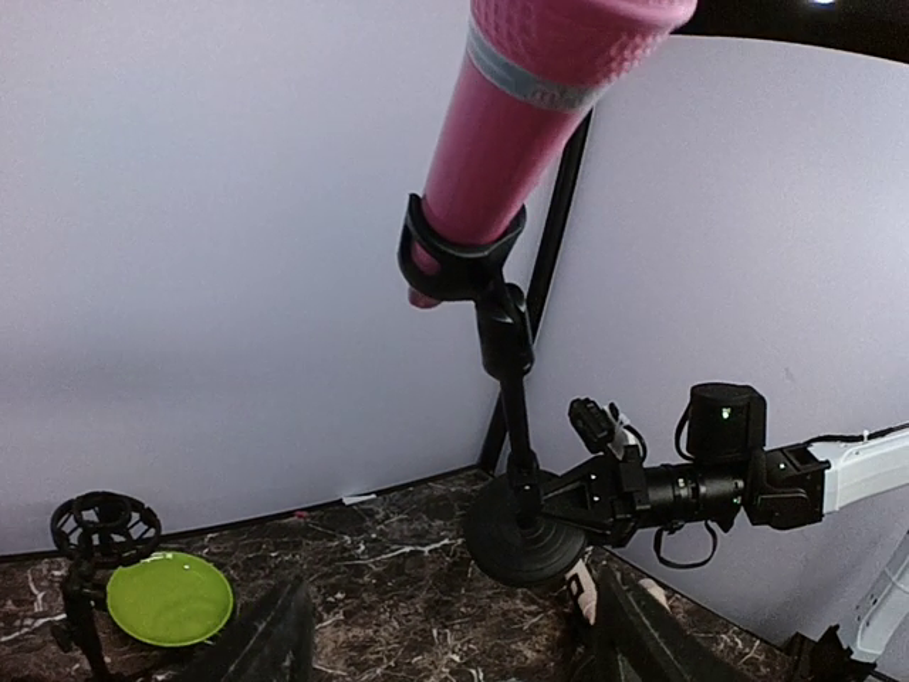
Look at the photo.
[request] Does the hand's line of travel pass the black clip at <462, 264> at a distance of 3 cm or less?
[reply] no
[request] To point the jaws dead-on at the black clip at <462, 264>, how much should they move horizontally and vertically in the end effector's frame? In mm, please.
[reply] 4 mm to the right / 43 mm up
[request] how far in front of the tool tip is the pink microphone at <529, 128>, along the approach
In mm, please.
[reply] 51 mm
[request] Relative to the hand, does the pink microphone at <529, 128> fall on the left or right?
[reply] right
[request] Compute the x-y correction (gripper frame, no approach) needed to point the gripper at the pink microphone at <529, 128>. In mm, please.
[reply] 17 mm to the right / 90 mm up
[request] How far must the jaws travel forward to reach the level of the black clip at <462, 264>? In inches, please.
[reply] 4.1 in
